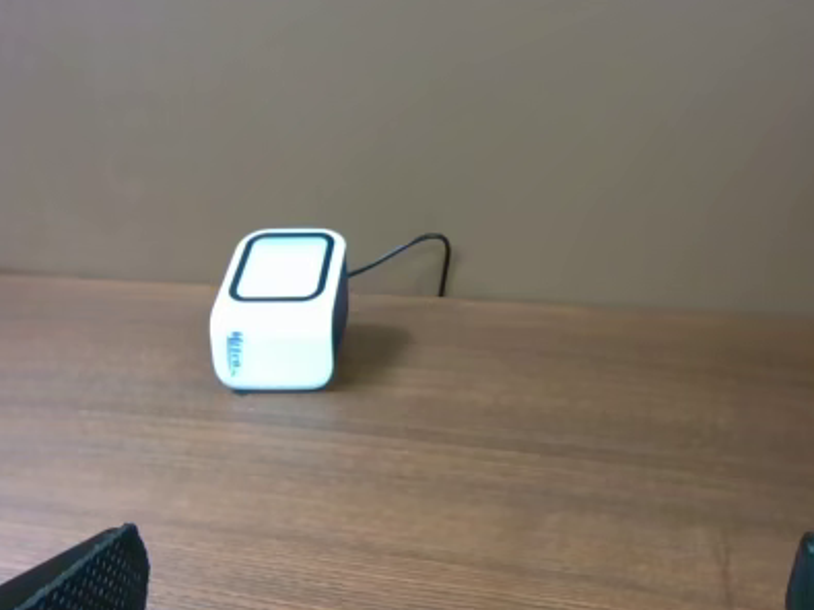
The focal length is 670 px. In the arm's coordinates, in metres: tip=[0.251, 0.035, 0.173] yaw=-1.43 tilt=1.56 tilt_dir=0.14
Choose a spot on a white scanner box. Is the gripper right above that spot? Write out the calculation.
White scanner box: pixel (279, 308)
Going straight down, the gripper lands: below the image
Error right in the image ≈ -0.140 m
Error up in the image ≈ 0.366 m
Image right, in the arm's axes = (cos(yaw), sin(yaw)) = (cos(-1.43), sin(-1.43)) = (0.140, -0.990)
Image up, in the arm's axes = (-sin(yaw), cos(yaw)) = (0.990, 0.140)
Move = error right · image right + error up · image up = -0.140 · (0.140, -0.990) + 0.366 · (0.990, 0.140) = (0.343, 0.190) m
Target = tip + move = (0.251, 0.035) + (0.343, 0.190) = (0.594, 0.225) m
Distance to move = √(0.343² + 0.190²) = 0.392 m
Lined up (within 0.02 m)? 0.392 ≥ 0.02, so no
